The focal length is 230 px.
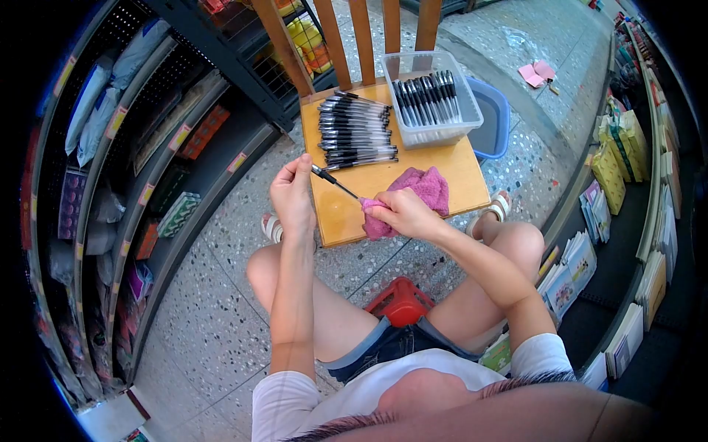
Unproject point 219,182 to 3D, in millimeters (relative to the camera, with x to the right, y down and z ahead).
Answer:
(-583, -169, 769)

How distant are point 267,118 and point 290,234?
64.3 cm

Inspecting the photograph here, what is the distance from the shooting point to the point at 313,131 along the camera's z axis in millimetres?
466

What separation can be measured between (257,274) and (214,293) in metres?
0.741

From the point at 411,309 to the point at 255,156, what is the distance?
85.8cm

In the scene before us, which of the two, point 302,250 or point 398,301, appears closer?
point 302,250

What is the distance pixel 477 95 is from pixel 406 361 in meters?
1.022

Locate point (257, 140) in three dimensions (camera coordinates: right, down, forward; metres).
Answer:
(-0.411, -0.322, 0.757)

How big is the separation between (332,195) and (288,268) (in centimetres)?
29.9

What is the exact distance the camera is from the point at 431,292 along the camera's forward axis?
2.677 feet

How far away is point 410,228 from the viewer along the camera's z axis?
0.335 meters

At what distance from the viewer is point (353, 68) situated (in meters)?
0.501

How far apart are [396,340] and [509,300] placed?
27.1cm

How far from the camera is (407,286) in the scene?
0.758m

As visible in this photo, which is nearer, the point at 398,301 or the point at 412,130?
the point at 412,130

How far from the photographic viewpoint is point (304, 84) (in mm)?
445

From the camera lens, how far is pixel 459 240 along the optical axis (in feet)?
1.054

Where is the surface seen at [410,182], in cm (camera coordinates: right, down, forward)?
(9.1, -8.2, 44.0)

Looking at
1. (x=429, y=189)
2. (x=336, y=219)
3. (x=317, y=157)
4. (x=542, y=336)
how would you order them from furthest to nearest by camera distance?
(x=336, y=219)
(x=317, y=157)
(x=429, y=189)
(x=542, y=336)

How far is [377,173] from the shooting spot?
0.454 meters

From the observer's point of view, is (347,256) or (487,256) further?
(347,256)

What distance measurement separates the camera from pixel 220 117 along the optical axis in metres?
0.725

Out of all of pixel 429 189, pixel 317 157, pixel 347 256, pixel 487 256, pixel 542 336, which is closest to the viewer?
pixel 542 336
